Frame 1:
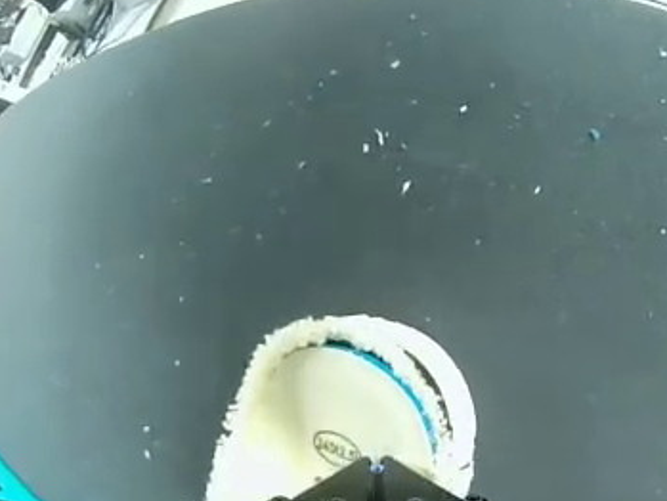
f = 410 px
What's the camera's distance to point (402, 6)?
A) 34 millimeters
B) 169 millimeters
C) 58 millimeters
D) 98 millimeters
B

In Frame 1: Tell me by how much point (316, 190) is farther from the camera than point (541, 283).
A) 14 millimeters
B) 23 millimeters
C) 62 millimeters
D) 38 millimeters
D

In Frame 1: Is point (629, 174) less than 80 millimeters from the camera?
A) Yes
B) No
B

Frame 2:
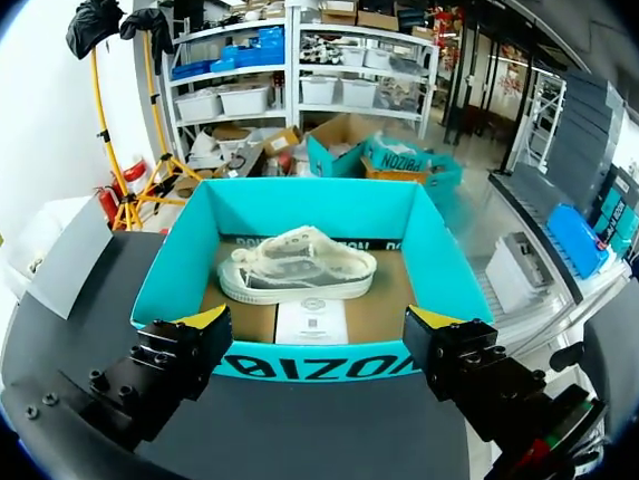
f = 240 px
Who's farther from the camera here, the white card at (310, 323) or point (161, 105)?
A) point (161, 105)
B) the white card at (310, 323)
A

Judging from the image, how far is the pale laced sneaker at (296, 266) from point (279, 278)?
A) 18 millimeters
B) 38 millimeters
B

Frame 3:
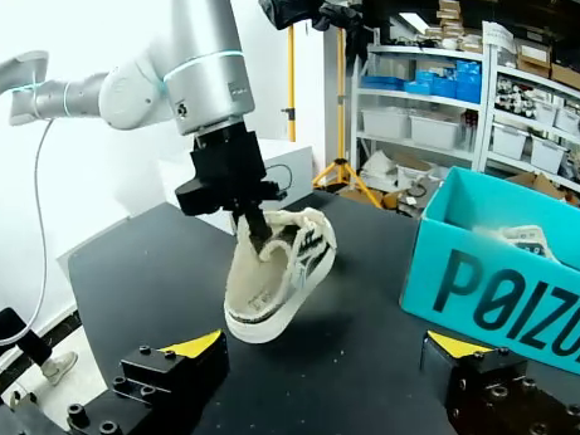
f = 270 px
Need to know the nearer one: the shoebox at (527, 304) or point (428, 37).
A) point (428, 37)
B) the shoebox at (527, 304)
B

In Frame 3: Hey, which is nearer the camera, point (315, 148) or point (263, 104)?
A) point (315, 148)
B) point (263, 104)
B

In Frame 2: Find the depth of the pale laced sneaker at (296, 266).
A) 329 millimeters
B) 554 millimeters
A

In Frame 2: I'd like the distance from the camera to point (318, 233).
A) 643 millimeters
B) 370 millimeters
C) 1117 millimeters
B

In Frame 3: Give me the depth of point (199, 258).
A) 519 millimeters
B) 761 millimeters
A

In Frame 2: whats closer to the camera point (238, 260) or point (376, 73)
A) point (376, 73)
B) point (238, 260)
B

